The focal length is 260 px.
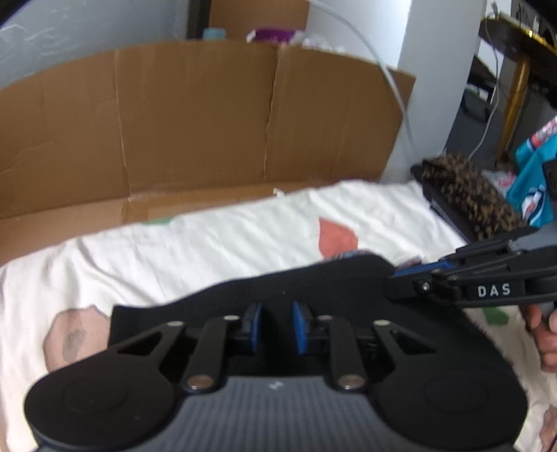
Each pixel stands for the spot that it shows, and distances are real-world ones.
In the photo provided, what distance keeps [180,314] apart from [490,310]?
359mm

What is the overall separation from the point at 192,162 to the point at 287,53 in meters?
0.20

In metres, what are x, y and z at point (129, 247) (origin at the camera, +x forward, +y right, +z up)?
(0.243, -0.157, -0.003)

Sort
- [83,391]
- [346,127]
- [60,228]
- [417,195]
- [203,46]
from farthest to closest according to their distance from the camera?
[417,195] > [346,127] > [60,228] > [203,46] > [83,391]

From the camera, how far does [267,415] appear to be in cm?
4.7

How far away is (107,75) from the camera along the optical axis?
0.731 feet

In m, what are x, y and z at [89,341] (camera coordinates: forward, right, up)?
(0.159, -0.154, -0.080)

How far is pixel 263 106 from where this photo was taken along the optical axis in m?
0.32

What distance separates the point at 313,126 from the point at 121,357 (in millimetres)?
374

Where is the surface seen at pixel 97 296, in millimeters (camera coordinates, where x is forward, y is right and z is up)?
(192, -165, -48)

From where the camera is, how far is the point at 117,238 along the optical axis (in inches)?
9.90

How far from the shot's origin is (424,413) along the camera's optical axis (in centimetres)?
4.1

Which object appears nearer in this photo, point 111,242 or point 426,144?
point 111,242

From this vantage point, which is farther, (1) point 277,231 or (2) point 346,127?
(2) point 346,127

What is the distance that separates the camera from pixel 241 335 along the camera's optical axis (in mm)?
90

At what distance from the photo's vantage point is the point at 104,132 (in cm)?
27.2

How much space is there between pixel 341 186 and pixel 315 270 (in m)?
0.24

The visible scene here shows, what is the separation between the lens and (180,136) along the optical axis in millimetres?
314

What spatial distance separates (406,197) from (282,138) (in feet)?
0.76

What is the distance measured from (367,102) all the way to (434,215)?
0.21 meters

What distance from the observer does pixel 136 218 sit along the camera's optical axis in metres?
0.31

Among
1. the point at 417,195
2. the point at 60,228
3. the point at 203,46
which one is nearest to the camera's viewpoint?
the point at 203,46
